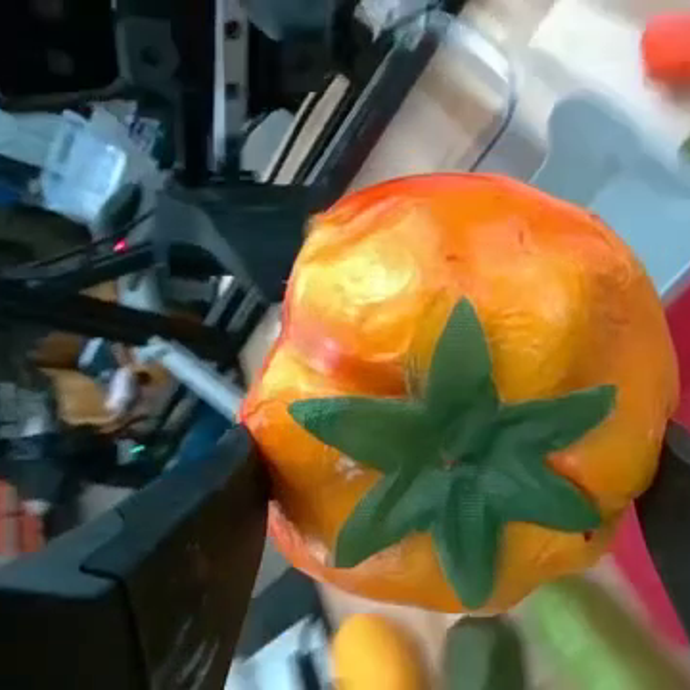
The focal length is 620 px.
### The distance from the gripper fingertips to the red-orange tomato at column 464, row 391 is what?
Estimated at 2.6 cm.

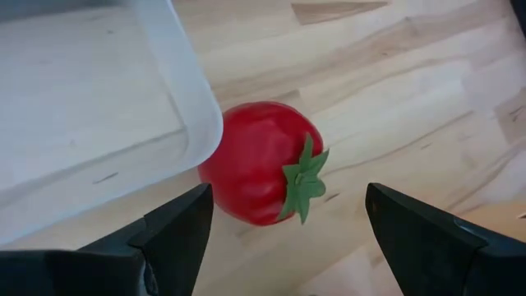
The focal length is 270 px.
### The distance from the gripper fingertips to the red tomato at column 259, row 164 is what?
Estimated at 2.4 cm.

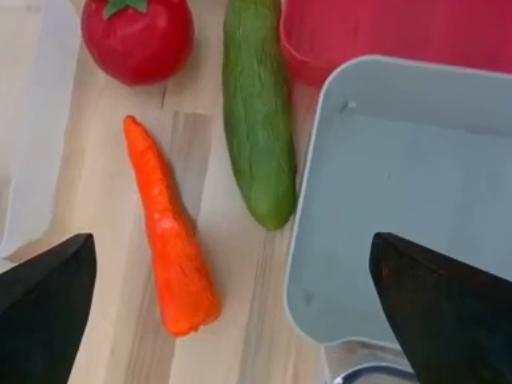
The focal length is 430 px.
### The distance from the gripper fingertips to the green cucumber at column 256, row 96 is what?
Estimated at 15.6 cm.

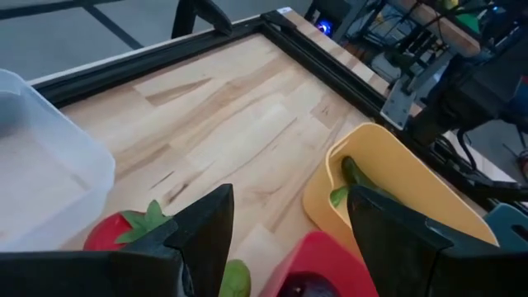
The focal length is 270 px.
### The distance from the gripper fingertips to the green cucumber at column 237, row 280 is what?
Estimated at 13.4 cm.

